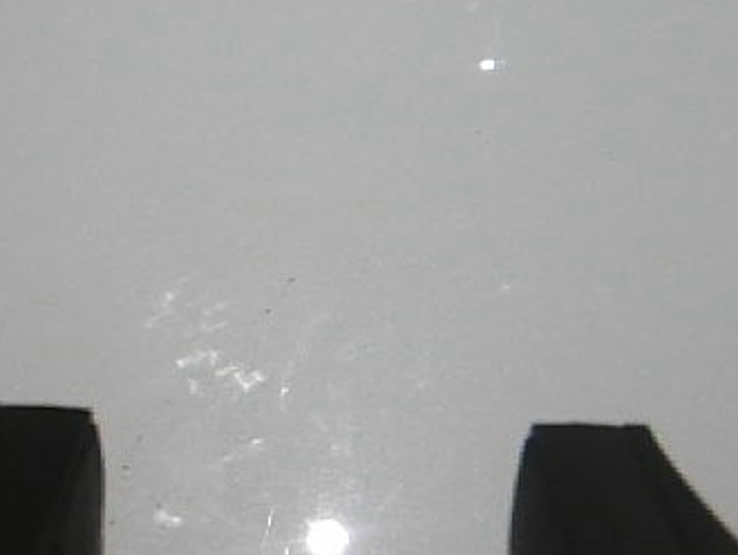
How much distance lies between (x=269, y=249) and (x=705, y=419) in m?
0.178

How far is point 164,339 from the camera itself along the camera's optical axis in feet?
1.368

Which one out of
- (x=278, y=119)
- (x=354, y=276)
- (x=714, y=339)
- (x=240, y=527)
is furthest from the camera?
(x=278, y=119)

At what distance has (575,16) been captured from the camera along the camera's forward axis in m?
0.538

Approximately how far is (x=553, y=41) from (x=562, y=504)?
452 millimetres

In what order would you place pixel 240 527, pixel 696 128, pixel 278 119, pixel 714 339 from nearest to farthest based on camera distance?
pixel 240 527 → pixel 714 339 → pixel 696 128 → pixel 278 119

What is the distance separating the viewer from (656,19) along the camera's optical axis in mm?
530

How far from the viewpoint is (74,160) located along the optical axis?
49.9cm

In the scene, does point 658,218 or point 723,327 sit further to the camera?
point 658,218

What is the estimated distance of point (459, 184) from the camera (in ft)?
1.515

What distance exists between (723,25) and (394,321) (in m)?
0.232

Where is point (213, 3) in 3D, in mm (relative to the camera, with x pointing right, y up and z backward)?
(-83, 147, -579)

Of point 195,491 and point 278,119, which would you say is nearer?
point 195,491

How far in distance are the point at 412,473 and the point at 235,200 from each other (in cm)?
15.9

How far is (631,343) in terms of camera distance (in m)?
0.395

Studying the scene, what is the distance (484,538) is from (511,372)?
0.217ft

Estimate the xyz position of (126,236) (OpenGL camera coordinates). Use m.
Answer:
(-0.103, 0.017, -0.460)

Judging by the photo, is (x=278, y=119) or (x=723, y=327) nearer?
(x=723, y=327)

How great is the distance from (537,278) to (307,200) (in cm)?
10.5

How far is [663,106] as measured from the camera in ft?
1.591

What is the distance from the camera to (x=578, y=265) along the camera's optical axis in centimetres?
42.4

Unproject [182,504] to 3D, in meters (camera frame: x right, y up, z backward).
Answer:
(-0.062, -0.075, -0.366)

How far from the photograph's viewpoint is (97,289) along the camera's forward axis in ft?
1.440
